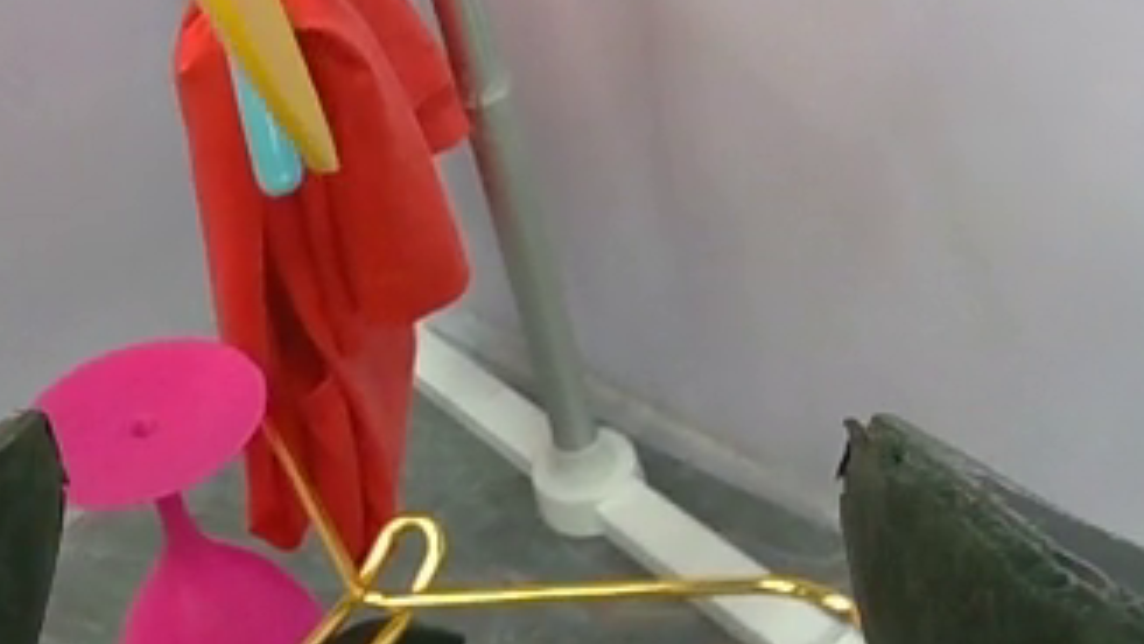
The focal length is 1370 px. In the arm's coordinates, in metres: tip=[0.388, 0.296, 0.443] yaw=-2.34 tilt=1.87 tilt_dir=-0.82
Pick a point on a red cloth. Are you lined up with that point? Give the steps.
Red cloth: pixel (327, 274)
Where the gripper would land if it went straight down: below the image
Offset right in the image ≈ -0.063 m
Offset up in the image ≈ 0.258 m
Image right, in the arm's axes = (cos(yaw), sin(yaw)) = (cos(-2.34), sin(-2.34)) = (-0.696, -0.718)
Image up, in the arm's axes = (-sin(yaw), cos(yaw)) = (0.718, -0.696)
Move = offset right · image right + offset up · image up = -0.063 · (-0.696, -0.718) + 0.258 · (0.718, -0.696) = (0.229, -0.134) m
Target = tip + move = (0.388, 0.296) + (0.229, -0.134) = (0.617, 0.162) m
Distance to move = √(0.229² + (-0.134)²) = 0.265 m
Lined up (within 0.02 m)? 0.265 ≥ 0.02, so no
